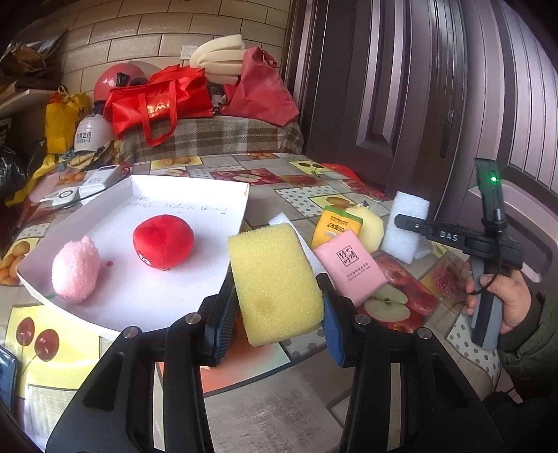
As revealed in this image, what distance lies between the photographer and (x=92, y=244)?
0.171 metres

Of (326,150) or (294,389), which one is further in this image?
(326,150)

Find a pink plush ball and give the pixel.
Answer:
(75, 268)

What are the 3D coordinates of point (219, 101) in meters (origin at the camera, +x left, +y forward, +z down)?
(0.251, 0.809, -0.558)

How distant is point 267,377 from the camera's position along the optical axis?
13.6 centimetres

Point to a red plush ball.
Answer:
[163,242]

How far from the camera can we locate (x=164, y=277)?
0.667 ft

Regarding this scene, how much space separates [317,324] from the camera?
3.60 inches

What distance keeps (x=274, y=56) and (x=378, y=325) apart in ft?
4.301

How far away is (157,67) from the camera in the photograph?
24.49 inches

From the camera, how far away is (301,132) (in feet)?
3.029

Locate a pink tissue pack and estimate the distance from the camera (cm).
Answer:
(351,270), 20.0 cm

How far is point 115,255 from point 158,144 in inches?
22.38

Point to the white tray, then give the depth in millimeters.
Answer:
(140,307), 163 millimeters

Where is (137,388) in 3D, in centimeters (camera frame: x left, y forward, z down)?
(4.3, 4.2, 5.0)

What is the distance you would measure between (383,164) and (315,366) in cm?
83.3

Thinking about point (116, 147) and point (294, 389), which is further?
point (116, 147)

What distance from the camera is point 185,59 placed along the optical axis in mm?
742

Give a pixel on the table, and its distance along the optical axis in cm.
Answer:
(375, 196), 50.7 cm

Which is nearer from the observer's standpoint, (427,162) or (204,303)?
(204,303)

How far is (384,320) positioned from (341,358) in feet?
0.547

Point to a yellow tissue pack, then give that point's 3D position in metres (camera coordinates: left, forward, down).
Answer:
(335, 223), at (-0.072, 0.254, -0.005)

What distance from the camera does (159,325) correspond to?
0.154 metres
